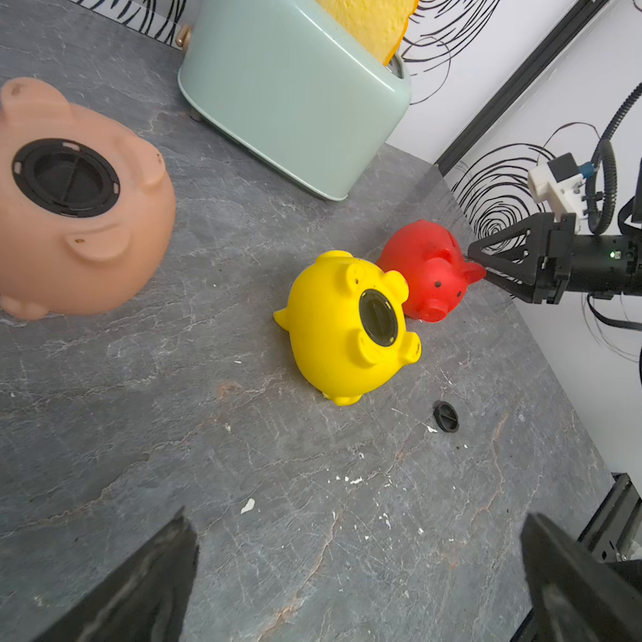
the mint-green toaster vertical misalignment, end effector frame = Up: 133 millimeters
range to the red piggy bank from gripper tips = 346 millimeters
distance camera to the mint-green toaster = 365 millimeters
